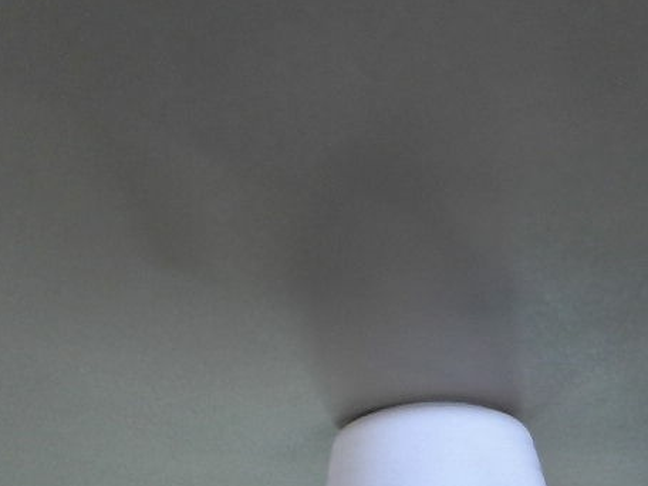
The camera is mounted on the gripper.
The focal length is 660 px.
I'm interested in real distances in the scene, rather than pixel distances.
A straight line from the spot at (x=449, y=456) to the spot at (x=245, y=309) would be 6.7 cm long.
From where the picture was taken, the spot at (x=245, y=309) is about 13.2 cm away.
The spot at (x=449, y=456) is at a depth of 16.0 cm.
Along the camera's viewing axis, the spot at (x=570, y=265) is 11.6 cm out.
